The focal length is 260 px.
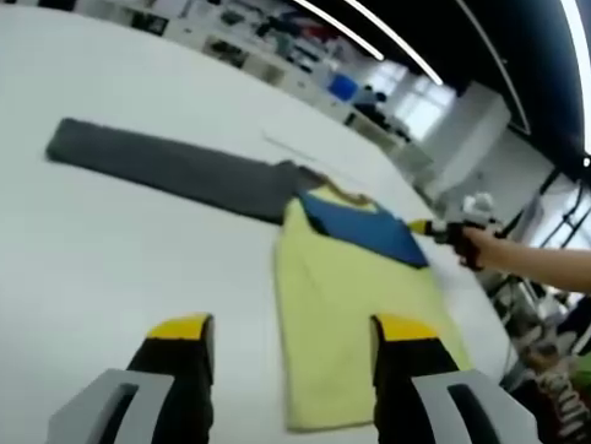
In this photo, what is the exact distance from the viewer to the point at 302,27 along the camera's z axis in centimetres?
479.5

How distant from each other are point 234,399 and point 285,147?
1.564 feet

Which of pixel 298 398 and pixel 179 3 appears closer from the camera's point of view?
pixel 298 398

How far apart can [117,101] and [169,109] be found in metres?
0.099

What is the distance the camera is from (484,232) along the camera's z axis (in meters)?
0.429

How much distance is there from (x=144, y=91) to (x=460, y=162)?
4.519 m

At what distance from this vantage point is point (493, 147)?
3756mm

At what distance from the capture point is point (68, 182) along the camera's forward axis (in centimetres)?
17.5

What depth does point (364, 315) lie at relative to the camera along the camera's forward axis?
28.8 centimetres

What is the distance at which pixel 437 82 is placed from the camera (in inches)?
175.21

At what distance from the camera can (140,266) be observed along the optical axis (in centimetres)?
17.9

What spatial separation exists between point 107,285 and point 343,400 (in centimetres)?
21.5

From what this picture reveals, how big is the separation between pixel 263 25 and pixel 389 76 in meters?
3.234

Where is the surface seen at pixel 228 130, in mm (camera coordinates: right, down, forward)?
(-122, -166, 446)

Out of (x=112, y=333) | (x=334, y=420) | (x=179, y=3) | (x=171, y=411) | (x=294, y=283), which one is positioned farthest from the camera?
(x=179, y=3)

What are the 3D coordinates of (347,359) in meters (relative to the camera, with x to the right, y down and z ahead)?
(0.051, 0.136, 0.227)

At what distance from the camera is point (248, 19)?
4495mm

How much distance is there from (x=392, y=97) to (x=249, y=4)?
4015 millimetres

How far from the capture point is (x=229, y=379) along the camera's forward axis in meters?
0.158

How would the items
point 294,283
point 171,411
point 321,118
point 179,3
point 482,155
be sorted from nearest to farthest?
point 171,411 < point 294,283 < point 321,118 < point 179,3 < point 482,155

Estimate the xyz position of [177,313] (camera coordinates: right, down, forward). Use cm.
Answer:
(-8.8, 7.0, 17.3)

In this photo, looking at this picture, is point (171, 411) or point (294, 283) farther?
point (294, 283)

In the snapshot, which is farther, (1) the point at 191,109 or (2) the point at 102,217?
(1) the point at 191,109
